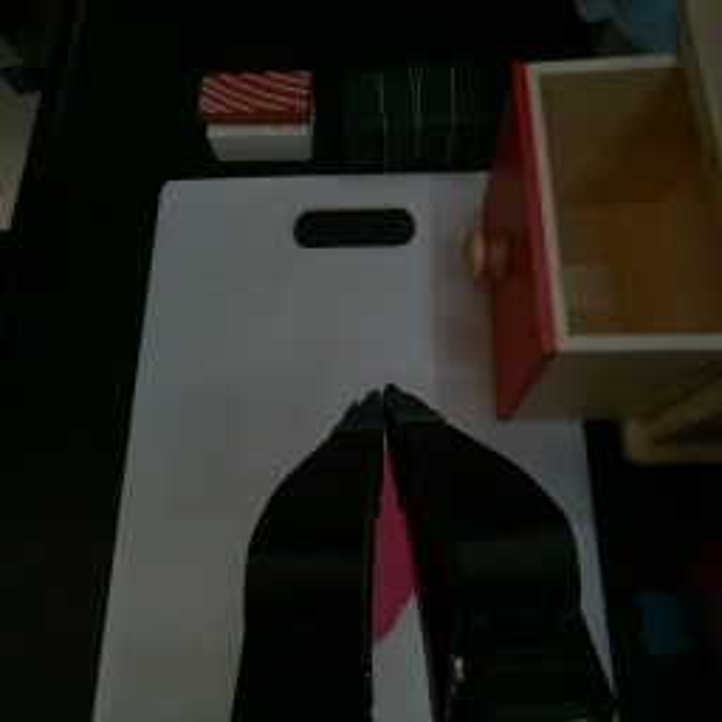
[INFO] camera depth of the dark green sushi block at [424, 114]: 27.6 cm
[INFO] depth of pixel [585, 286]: 26.3 cm
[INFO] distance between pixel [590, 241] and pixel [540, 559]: 24.3 cm
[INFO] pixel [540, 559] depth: 7.1 cm
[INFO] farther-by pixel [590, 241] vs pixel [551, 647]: 20.3 cm
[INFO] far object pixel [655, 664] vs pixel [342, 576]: pixel [655, 664]
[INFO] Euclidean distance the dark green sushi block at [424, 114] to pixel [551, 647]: 25.6 cm
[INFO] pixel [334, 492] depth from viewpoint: 8.6 cm
